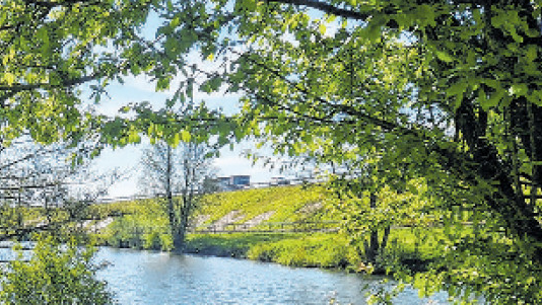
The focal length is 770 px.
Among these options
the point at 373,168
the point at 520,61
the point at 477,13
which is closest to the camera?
the point at 520,61

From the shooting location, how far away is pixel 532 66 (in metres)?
3.15

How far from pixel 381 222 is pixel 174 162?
92.2ft

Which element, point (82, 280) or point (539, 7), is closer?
point (539, 7)

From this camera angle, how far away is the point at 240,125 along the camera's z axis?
4431mm

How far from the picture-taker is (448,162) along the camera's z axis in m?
4.16

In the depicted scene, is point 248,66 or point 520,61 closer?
point 520,61

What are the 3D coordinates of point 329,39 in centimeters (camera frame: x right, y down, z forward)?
(36, -73, 508)

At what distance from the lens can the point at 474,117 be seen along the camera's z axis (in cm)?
453

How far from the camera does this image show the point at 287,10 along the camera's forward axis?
5.68 metres

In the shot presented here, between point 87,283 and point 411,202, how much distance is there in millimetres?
8586

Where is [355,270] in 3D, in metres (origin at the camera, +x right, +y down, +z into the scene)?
(0.71, 1.00, 6.68)

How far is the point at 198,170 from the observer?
34256 millimetres

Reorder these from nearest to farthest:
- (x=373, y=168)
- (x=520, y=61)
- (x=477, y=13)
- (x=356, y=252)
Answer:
(x=520, y=61) < (x=477, y=13) < (x=373, y=168) < (x=356, y=252)

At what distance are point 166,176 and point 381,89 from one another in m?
28.7

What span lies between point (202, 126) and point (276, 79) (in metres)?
0.51

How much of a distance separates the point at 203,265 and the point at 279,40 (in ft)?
87.7

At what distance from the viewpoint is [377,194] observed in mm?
5191

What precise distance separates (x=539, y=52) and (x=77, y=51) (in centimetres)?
281

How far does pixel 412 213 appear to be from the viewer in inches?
198

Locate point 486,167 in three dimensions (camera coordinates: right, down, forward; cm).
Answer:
(116, 9, 438)

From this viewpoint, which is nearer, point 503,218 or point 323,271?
point 503,218

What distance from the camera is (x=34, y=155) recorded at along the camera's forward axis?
47.1 ft
